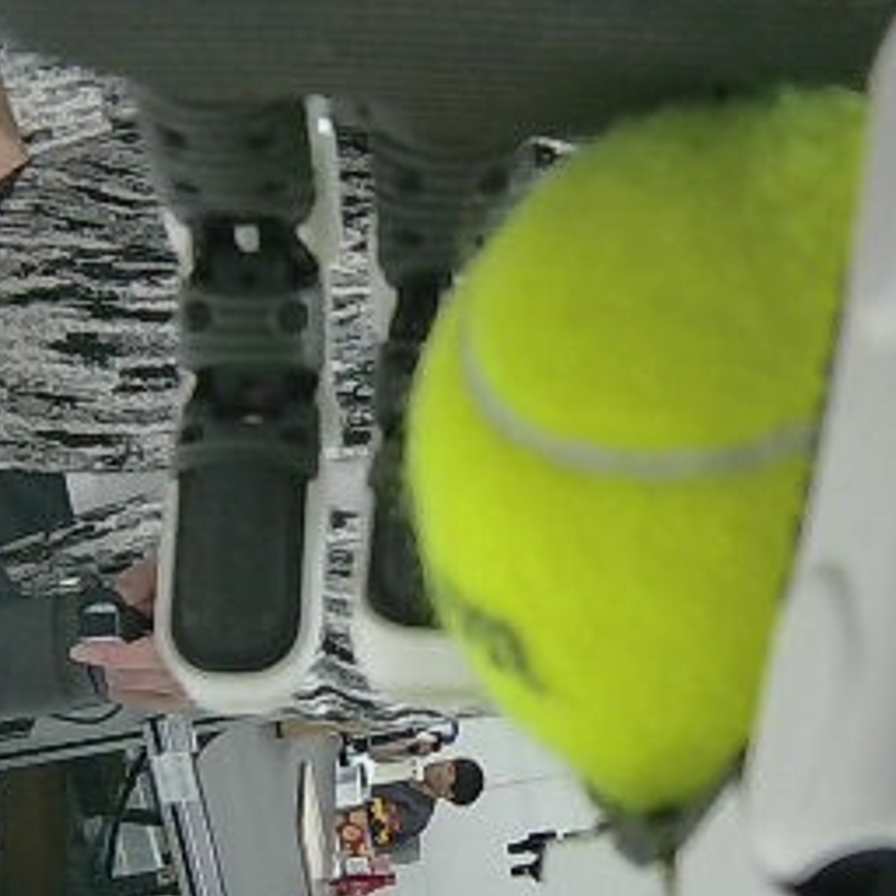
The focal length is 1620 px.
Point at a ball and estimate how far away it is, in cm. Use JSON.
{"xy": [617, 400], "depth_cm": 9.6}
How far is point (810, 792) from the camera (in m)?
0.08
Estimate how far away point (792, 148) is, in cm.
9.5
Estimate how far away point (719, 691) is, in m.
0.10
